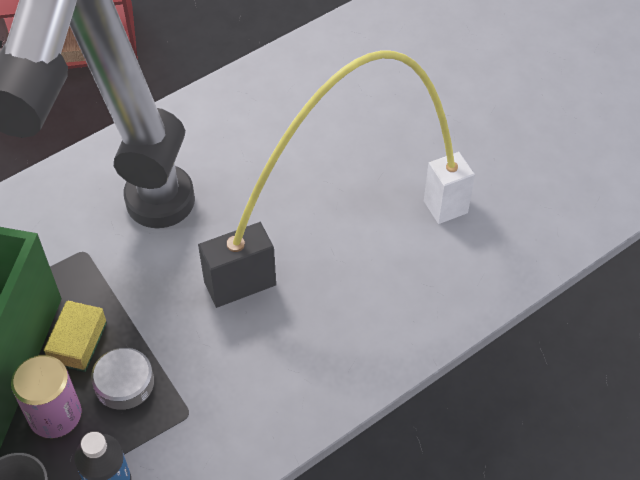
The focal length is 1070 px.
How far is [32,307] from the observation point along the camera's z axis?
1.51 metres

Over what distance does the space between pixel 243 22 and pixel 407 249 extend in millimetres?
1522

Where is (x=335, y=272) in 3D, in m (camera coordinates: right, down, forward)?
(0.024, 0.050, 1.648)

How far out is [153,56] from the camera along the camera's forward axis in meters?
2.94

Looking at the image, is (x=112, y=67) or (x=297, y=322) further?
(x=297, y=322)

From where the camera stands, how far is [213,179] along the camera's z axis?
1754mm

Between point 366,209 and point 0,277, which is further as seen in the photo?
point 366,209

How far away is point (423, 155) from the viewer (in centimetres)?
178.4

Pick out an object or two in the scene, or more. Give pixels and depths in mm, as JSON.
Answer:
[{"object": "bottle", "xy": [101, 458], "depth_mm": 1353}, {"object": "can", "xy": [46, 396], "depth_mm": 1401}]

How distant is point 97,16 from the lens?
4.527ft

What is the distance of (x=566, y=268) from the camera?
1652 mm

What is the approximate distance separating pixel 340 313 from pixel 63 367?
417 millimetres

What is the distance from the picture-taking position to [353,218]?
1708mm

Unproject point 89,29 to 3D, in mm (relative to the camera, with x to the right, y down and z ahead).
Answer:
(-300, -274, 1391)

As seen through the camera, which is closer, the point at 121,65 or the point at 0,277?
the point at 121,65

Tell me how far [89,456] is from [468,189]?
70.0cm

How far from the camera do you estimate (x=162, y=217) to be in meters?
1.67

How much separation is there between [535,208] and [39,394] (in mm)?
821
